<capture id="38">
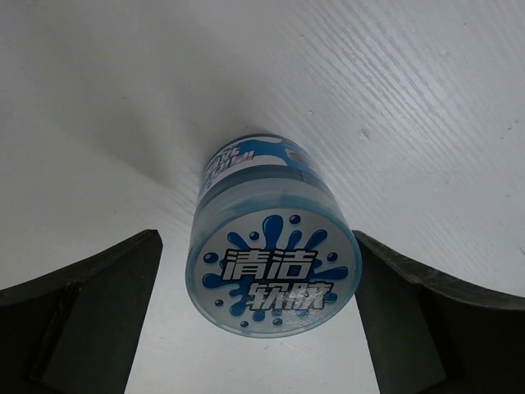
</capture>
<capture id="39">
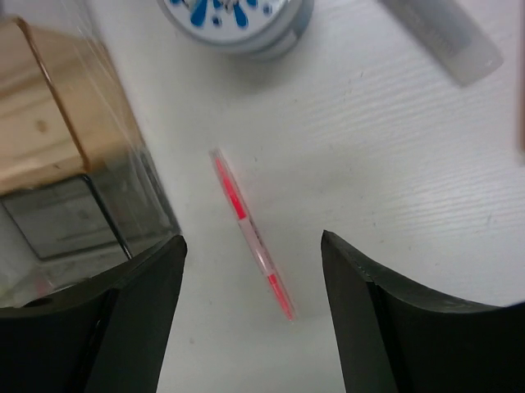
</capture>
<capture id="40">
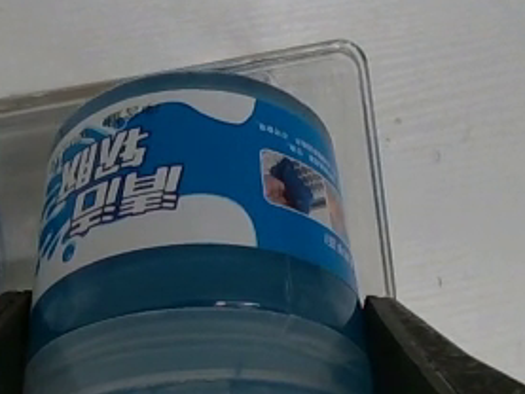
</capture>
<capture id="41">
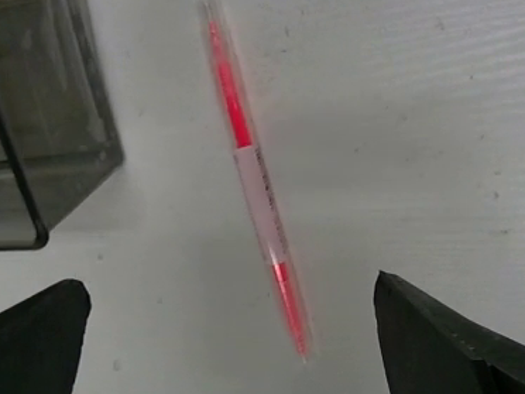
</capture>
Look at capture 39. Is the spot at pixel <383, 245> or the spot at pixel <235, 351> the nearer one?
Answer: The spot at pixel <383, 245> is closer.
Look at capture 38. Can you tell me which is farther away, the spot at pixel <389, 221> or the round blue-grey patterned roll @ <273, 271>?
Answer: That's the spot at pixel <389, 221>.
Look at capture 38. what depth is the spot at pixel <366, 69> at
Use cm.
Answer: The depth is 15.1 centimetres.
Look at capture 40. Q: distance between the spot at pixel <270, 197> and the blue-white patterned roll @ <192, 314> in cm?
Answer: 2.8 centimetres or so.
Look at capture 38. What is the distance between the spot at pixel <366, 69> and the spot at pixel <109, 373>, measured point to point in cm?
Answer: Close to 16.1 centimetres.
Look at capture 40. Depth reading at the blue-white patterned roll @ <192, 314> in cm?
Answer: 11.1 centimetres or so.
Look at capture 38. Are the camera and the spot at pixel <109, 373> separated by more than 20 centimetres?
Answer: nope
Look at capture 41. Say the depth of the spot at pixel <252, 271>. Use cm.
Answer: It's 23.1 centimetres away.
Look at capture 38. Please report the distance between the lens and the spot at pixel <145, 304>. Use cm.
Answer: It's about 13.3 centimetres away.
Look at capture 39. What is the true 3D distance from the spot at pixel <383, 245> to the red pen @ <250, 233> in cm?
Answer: Roughly 9.4 centimetres in a straight line.
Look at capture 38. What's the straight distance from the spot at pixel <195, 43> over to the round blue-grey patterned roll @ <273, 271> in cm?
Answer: 10.3 centimetres
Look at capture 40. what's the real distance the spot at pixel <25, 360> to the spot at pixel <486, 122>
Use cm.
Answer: Best guess: 17.4 centimetres.
